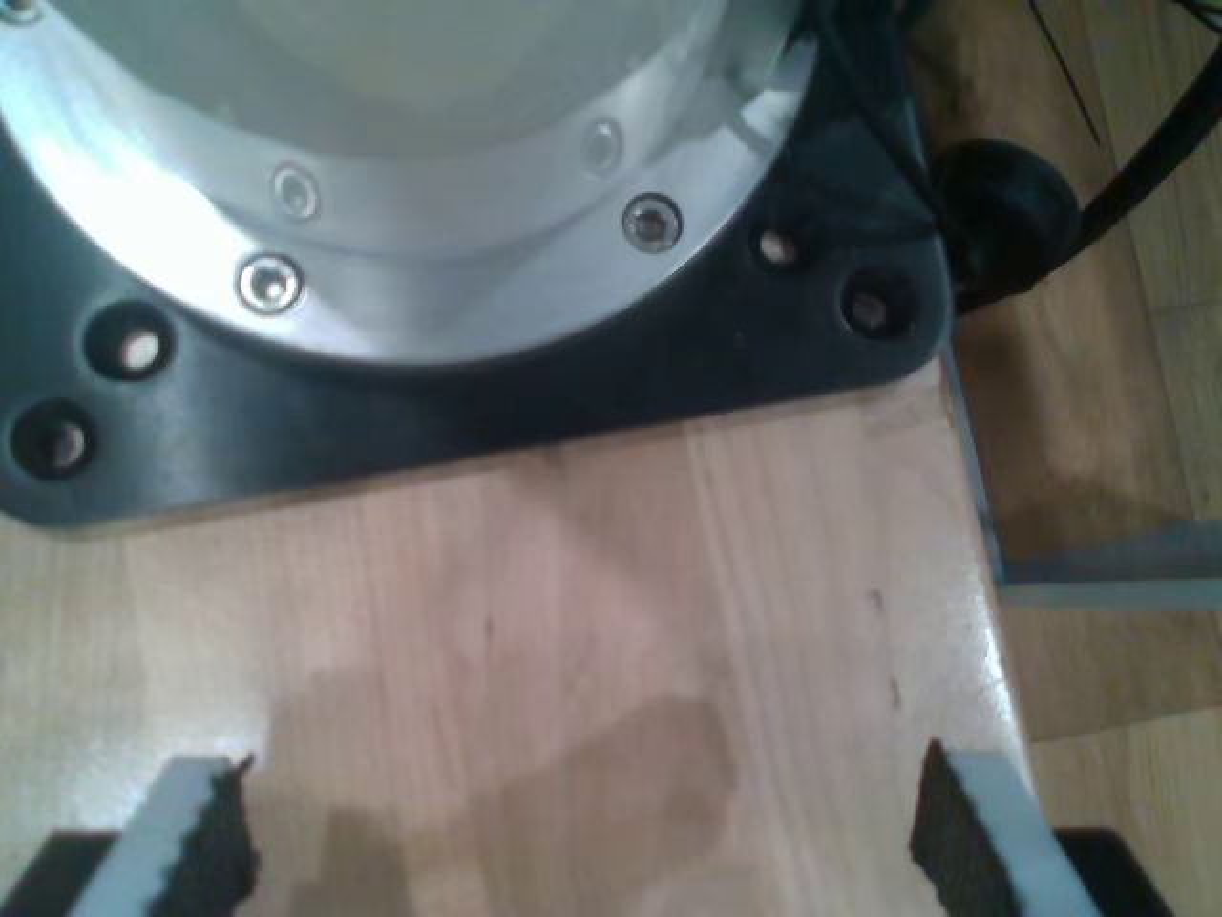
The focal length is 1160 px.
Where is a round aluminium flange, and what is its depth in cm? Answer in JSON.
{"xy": [443, 201], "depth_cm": 11.5}
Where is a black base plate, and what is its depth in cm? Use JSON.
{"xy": [239, 419], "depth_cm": 17.2}
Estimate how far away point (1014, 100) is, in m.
1.021
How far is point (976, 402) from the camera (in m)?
0.952
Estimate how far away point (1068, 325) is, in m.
0.963
